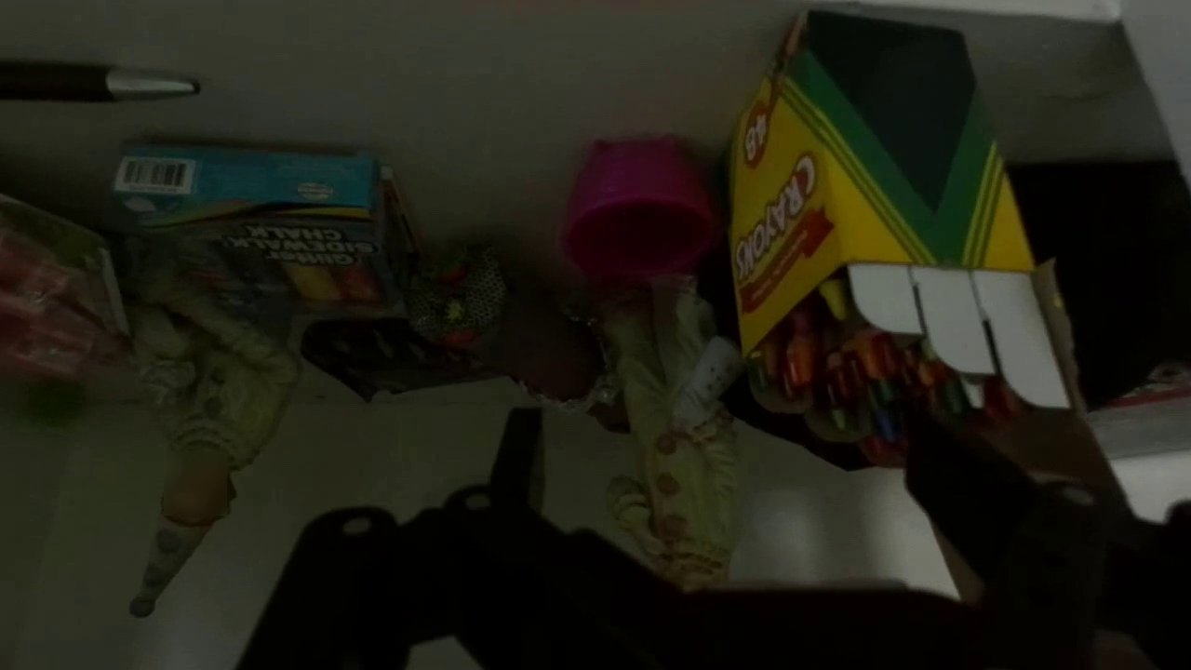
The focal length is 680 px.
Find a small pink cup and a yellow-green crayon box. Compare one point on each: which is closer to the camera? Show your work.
Small pink cup: at (638, 231), depth ≈ 27.5 cm
Yellow-green crayon box: at (870, 184), depth ≈ 17.7 cm
Compare the depths: 17.7 < 27.5
Closer: yellow-green crayon box
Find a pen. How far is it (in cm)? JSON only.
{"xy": [60, 82], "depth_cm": 20.8}
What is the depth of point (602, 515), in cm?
51.7
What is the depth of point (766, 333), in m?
0.205
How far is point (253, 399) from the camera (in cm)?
34.7
